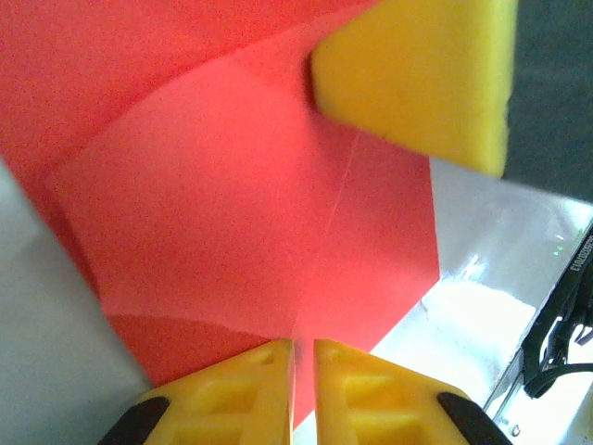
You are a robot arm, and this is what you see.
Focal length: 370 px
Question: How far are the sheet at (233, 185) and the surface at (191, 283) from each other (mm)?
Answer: 21

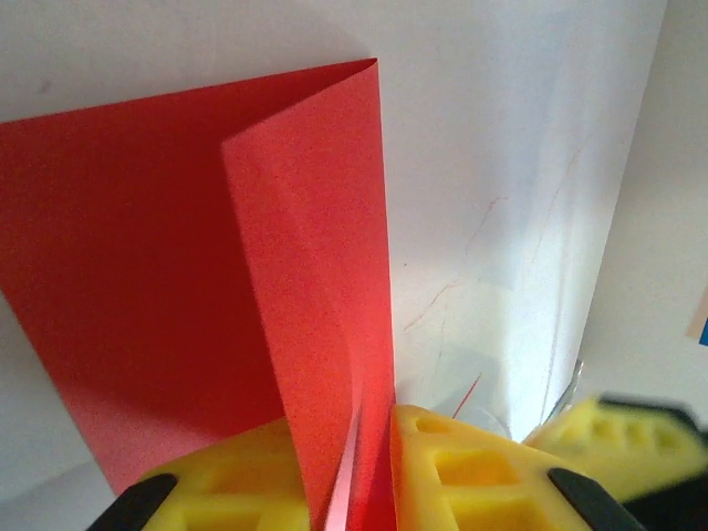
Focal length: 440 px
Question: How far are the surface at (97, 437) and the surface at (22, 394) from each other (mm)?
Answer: 17

